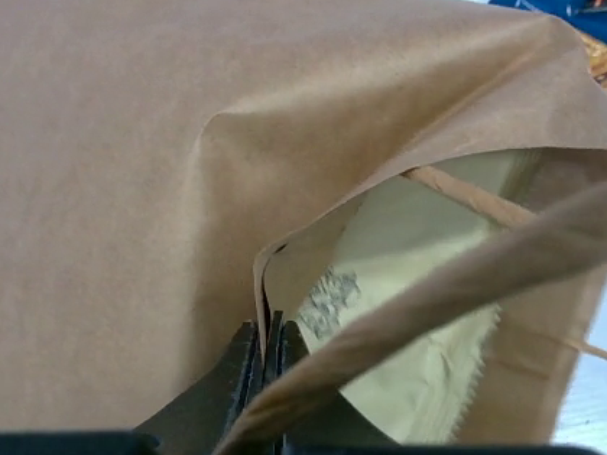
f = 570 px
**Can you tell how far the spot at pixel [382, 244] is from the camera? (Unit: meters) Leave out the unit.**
0.147

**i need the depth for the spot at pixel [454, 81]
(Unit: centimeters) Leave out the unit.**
15.2

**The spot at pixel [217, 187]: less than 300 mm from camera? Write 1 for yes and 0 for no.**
1

